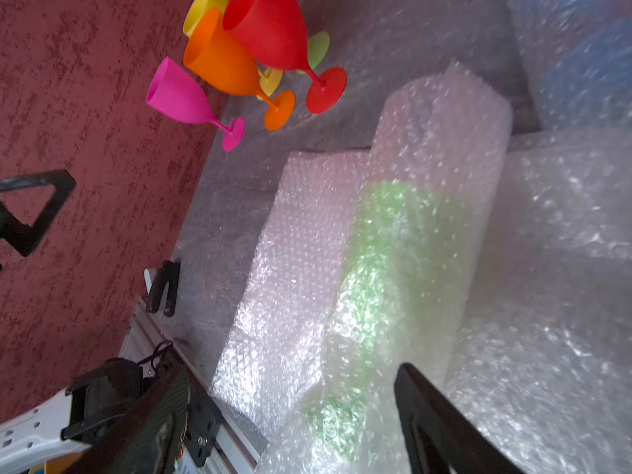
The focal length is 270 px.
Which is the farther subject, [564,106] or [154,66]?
[154,66]

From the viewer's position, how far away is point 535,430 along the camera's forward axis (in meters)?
0.18

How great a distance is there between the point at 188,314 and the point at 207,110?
1.196 ft

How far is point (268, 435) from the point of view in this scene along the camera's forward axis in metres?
0.28

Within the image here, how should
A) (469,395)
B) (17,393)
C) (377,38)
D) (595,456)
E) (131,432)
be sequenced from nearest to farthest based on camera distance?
(131,432) < (595,456) < (469,395) < (377,38) < (17,393)

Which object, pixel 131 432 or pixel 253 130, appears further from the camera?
pixel 253 130

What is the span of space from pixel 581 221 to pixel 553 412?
11.2 centimetres

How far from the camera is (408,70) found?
1.108 feet

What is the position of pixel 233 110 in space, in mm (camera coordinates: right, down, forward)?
(-192, -270, 587)

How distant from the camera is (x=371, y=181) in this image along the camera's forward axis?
0.570 ft

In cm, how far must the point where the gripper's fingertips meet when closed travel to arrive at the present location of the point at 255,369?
24.2

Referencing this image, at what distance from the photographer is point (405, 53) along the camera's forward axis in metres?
0.35

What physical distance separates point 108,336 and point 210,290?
35.8cm

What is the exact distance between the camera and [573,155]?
189mm

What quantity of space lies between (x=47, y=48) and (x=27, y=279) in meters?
0.41

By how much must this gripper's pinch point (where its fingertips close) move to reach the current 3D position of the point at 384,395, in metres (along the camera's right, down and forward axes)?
(0.044, 0.027, 0.047)

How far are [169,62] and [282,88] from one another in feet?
0.64

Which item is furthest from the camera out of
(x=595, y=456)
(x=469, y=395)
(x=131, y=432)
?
(x=469, y=395)

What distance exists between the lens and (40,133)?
0.44 meters

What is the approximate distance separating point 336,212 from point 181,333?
1.236 feet

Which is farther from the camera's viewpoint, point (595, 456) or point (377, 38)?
point (377, 38)

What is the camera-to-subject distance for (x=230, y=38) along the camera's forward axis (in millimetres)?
342

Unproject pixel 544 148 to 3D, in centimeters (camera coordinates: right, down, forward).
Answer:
(15.5, -5.7, 20.0)

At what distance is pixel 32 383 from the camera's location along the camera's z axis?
49.6 centimetres

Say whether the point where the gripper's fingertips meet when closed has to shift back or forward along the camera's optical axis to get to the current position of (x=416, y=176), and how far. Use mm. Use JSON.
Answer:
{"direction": "forward", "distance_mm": 64}

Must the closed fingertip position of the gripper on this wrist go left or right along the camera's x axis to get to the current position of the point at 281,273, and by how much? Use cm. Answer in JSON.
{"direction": "left", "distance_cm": 3.5}

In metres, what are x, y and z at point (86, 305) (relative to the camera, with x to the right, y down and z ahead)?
(-0.515, 0.143, 0.543)
